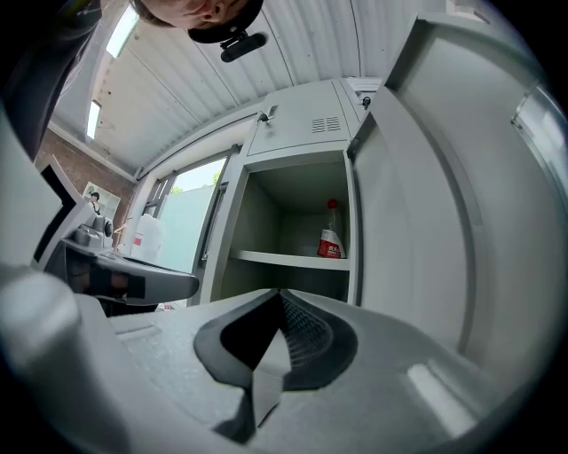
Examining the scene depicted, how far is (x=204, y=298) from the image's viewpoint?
0.230 metres

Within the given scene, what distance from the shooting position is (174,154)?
1.861 metres

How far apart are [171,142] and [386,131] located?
321.0 centimetres

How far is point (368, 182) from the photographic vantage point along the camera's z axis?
0.178 metres

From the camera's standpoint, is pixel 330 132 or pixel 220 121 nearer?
pixel 330 132

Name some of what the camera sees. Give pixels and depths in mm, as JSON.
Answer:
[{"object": "red-labelled bottle", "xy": [328, 236], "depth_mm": 407}]

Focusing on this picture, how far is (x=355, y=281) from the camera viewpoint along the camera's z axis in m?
0.161

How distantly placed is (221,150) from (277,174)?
189.7cm

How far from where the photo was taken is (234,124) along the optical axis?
4.480ft

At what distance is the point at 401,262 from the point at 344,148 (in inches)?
9.28

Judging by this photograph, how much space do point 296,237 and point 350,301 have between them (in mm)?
473

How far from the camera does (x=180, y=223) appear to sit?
5.060ft

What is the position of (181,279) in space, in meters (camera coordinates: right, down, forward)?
(-0.115, 0.062, 0.125)

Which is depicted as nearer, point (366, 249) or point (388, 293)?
point (388, 293)

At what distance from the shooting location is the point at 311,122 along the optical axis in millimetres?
297

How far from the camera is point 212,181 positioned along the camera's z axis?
5.396 ft

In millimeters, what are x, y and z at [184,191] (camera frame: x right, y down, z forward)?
(-1531, -510, 1784)

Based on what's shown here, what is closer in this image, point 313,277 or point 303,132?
point 303,132
